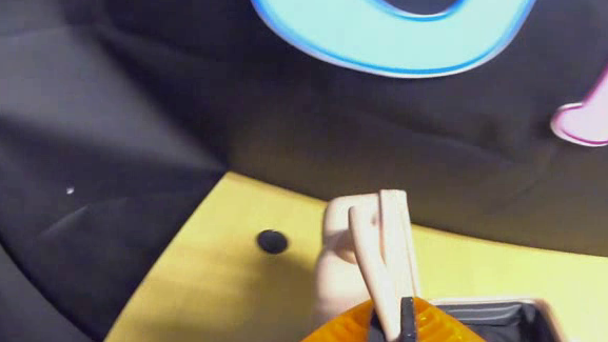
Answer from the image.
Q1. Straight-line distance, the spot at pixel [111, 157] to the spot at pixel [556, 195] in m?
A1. About 0.75 m

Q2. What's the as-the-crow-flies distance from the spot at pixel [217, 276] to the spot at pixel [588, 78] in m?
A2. About 0.60 m

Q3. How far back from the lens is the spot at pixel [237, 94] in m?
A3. About 0.44 m

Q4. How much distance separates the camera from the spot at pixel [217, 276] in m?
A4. About 0.47 m

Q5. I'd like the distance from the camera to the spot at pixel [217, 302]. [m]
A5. About 0.44 m

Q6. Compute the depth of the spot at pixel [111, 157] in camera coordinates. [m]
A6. About 0.50 m

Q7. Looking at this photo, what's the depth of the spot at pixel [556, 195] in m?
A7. About 0.45 m

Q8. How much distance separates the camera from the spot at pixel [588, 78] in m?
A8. About 0.29 m

